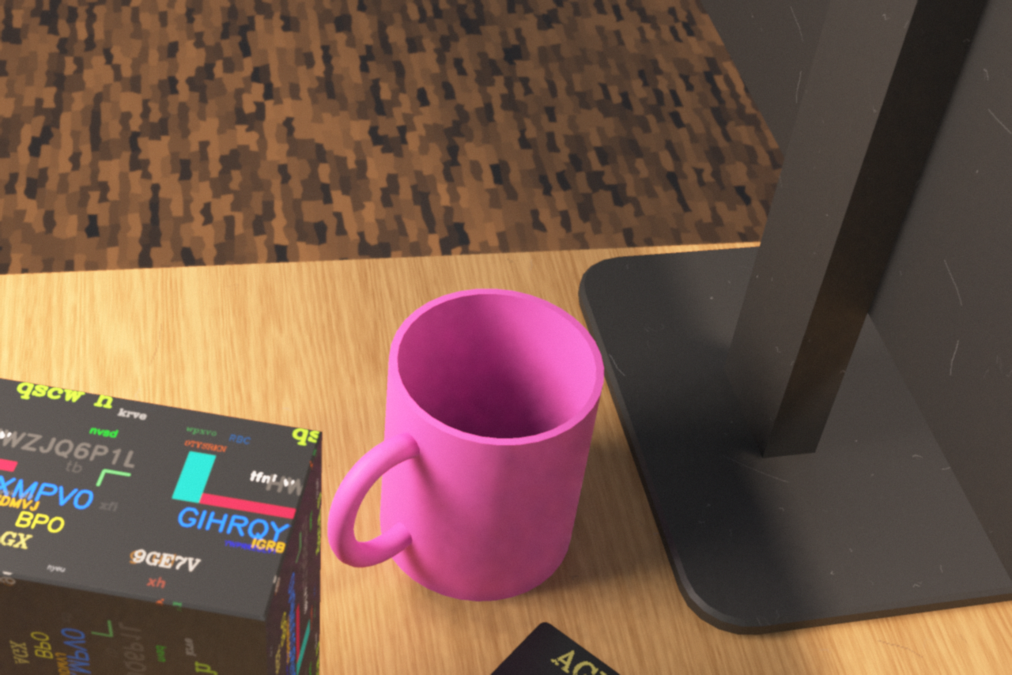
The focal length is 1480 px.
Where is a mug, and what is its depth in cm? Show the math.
Location: (470, 484)
Opposite edges: (430, 589), (522, 293)
Apparent size = sqrt((522 - 430)^2 + (589 - 293)^2) = 310 px
Physical size ≈ 12.5 cm
Distance = focal length * physical size / apparent size = 1480 * 12.5 / 310 = 59.7 cm
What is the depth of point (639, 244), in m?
2.137
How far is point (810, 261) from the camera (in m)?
0.586
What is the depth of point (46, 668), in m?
0.410
